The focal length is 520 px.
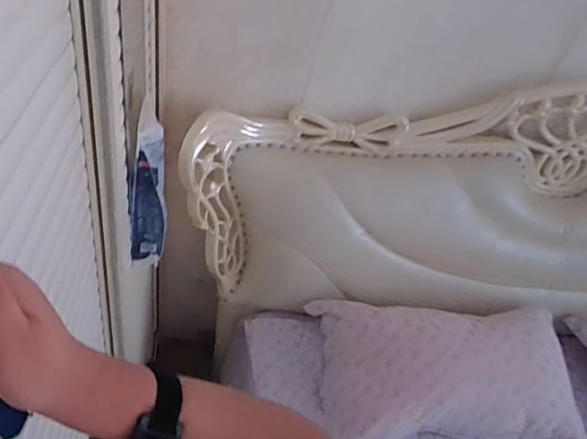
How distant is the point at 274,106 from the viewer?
1.510 metres

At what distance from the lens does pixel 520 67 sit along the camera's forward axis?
1513mm

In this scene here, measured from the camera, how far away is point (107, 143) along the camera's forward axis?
810mm

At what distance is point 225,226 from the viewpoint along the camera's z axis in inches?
60.89

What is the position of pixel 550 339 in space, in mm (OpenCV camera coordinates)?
(657, 311, 1446)

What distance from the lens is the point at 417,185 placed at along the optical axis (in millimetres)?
1689

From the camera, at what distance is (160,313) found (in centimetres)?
206.8

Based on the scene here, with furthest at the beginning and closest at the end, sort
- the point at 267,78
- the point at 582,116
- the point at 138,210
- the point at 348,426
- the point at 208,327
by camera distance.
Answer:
the point at 208,327
the point at 582,116
the point at 267,78
the point at 348,426
the point at 138,210

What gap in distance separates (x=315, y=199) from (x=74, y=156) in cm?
94.5

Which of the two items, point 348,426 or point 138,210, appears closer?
point 138,210

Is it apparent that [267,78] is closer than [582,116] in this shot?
Yes

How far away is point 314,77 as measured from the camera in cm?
156.9

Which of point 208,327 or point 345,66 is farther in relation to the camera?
point 208,327

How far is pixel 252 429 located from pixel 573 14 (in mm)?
1530

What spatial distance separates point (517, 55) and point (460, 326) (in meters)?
0.745

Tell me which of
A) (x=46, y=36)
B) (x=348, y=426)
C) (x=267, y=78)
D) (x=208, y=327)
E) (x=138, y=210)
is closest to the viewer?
(x=46, y=36)

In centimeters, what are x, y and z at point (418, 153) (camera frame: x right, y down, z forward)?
(36.3, -19.6, 161.6)

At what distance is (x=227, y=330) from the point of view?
1.715 meters

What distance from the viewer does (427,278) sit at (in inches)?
62.98

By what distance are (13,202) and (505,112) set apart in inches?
56.95

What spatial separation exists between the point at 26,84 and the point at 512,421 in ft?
4.363

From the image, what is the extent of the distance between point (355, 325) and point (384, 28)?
0.823 m

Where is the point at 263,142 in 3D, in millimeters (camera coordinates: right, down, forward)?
(-95, -231, 1555)
